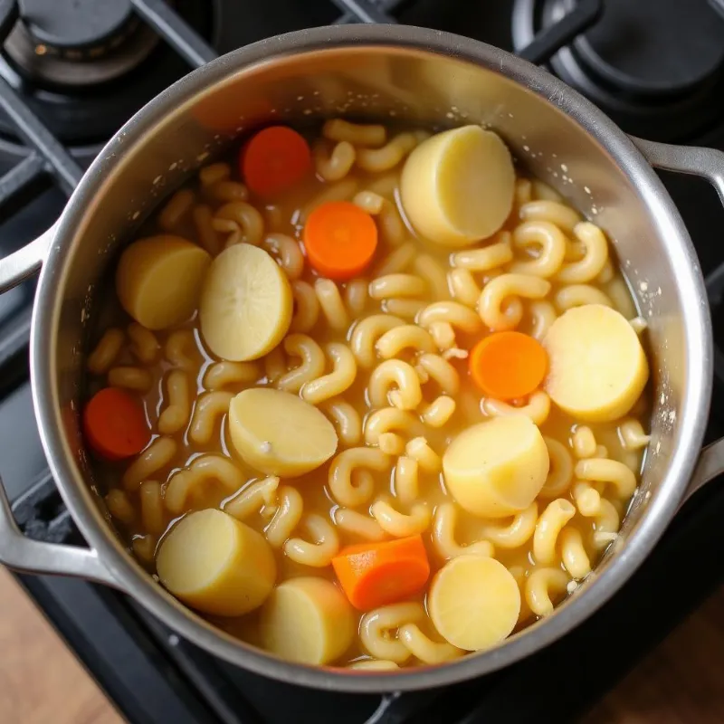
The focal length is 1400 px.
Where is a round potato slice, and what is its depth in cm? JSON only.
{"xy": [458, 185], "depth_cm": 46.2}
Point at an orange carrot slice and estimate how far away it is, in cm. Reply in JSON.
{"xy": [382, 571], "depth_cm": 43.5}
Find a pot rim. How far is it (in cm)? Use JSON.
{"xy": [541, 627], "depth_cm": 40.0}
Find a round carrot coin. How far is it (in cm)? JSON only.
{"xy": [508, 365], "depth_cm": 46.1}
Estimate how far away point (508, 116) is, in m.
0.463
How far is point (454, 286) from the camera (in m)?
0.472
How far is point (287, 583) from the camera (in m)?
0.439
